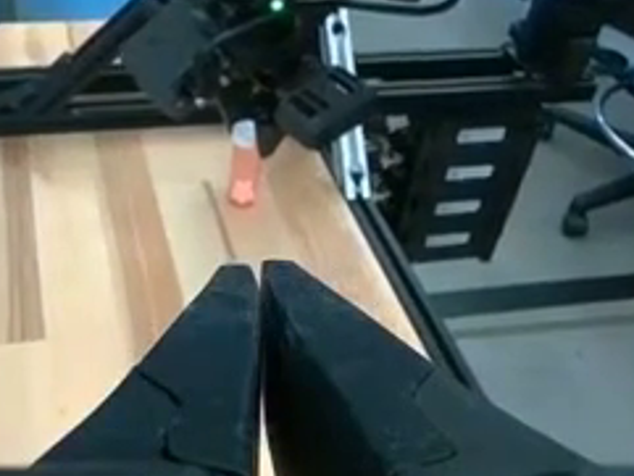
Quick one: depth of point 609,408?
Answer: Point 609,408 sits about 167.0 centimetres away.
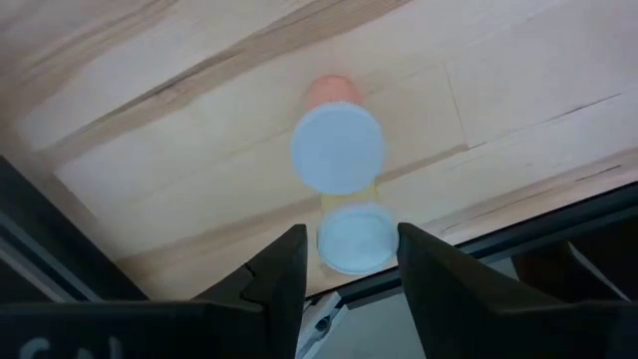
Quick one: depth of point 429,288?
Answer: Point 429,288 sits about 8.0 centimetres away.
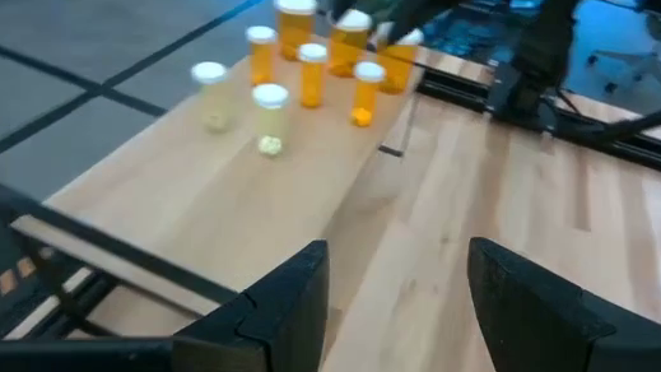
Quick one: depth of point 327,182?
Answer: Point 327,182 sits about 36.2 centimetres away.
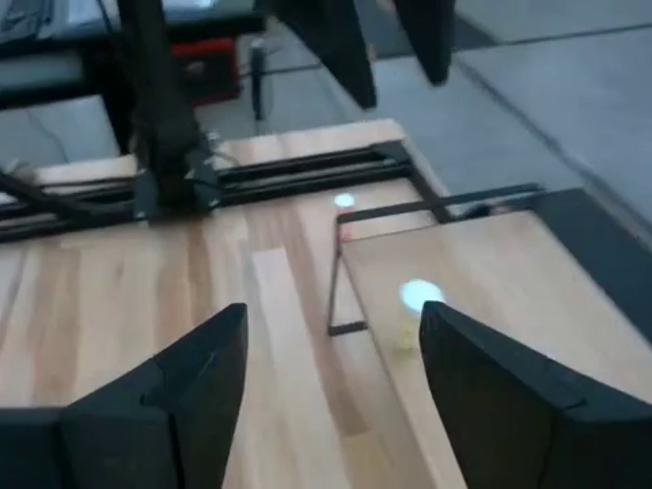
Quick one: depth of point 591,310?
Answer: Point 591,310 sits about 36.6 centimetres away.
